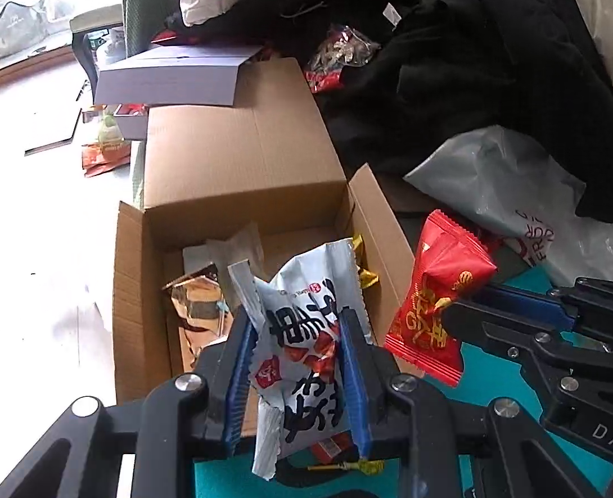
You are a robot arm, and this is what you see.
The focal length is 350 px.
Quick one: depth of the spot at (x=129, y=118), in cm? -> 47.4
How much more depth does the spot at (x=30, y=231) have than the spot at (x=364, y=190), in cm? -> 46.1
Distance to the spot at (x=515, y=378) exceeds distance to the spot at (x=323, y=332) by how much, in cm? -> 25.5
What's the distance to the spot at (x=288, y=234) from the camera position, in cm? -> 44.2
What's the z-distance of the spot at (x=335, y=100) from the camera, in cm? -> 42.6
